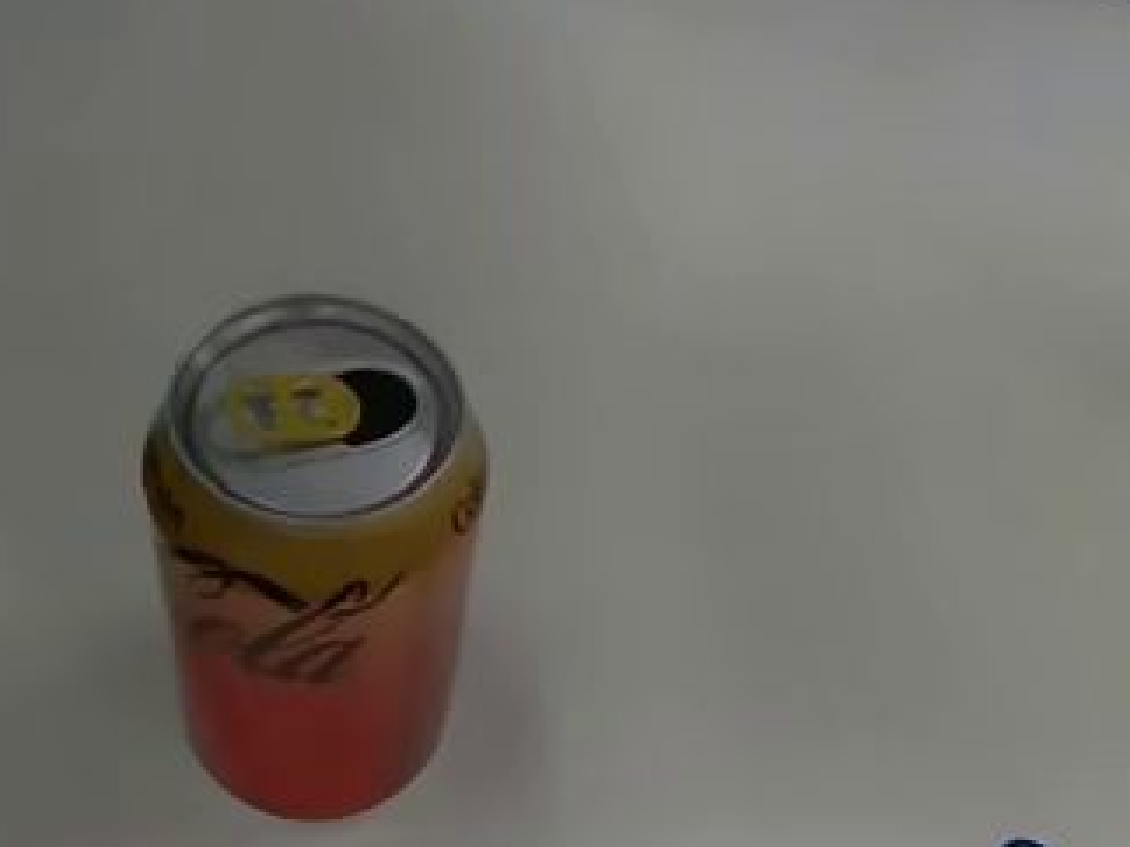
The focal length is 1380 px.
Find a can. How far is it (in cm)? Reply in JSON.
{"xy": [316, 512], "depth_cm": 23.7}
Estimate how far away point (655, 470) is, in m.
0.407
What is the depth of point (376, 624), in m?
0.255
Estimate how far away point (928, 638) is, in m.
0.385
